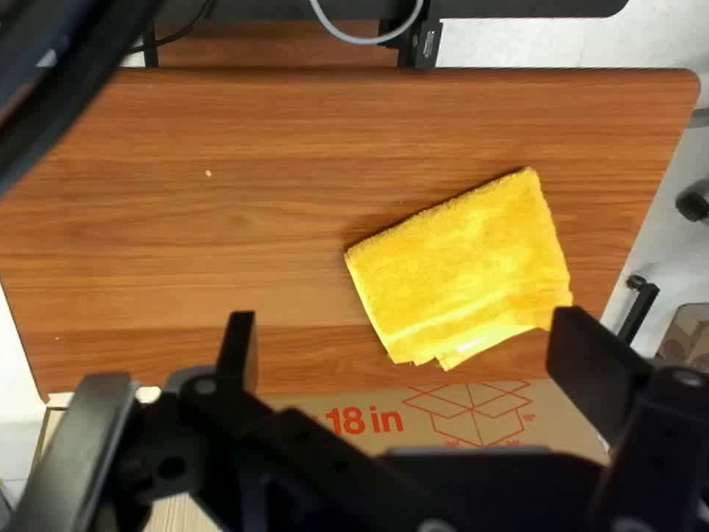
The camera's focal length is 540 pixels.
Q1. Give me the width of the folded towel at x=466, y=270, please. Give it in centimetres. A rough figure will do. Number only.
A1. 19

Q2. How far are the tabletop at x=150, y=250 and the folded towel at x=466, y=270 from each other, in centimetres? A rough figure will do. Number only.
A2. 29

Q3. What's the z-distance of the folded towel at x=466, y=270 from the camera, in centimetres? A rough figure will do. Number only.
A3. 51

